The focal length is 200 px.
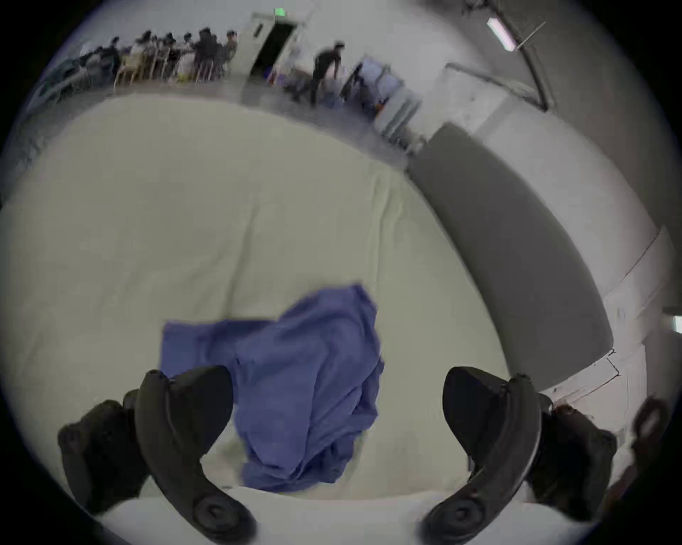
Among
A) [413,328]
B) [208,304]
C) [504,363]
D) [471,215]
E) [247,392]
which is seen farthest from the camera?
[471,215]

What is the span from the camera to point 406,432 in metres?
0.271

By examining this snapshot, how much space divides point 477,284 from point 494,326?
0.212 m

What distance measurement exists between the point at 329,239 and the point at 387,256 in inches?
6.99

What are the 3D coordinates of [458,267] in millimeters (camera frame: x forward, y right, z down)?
(823, 538, -27)

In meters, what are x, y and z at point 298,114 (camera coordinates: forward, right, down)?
(2.861, -0.764, -2.866)

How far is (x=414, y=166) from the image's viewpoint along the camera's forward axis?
129.5cm

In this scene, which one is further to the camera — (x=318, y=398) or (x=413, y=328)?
(x=413, y=328)

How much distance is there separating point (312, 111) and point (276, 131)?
432.0cm

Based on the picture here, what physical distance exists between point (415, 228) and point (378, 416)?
686 millimetres

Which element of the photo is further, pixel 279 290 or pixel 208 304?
pixel 279 290

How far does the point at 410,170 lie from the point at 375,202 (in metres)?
0.770

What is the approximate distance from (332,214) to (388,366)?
376 mm

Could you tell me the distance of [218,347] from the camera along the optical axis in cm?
19.9

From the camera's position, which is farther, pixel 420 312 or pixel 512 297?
pixel 512 297

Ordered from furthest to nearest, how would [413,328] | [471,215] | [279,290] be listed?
[471,215] → [413,328] → [279,290]

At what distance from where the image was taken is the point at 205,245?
274 mm

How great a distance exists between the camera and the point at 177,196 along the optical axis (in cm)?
28.2

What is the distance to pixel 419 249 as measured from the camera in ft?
2.208

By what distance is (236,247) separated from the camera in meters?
0.305

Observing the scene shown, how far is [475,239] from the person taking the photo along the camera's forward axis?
2.677 feet

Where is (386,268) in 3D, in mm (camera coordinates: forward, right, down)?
(496, 114, -11)

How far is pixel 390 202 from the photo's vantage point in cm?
77.5
